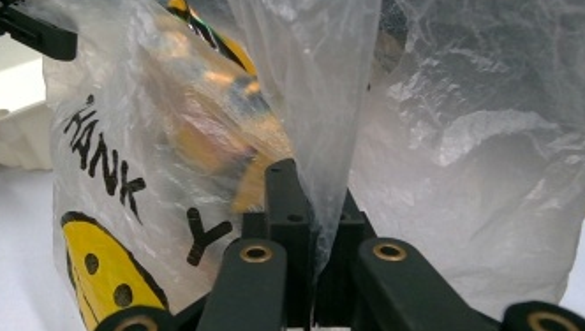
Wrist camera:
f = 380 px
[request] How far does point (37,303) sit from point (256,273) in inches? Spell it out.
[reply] Eleven inches.
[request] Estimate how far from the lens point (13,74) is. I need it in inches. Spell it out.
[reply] Twenty inches.
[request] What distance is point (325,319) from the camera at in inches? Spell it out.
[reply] Three inches.
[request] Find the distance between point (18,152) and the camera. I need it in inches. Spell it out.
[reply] Fourteen inches.
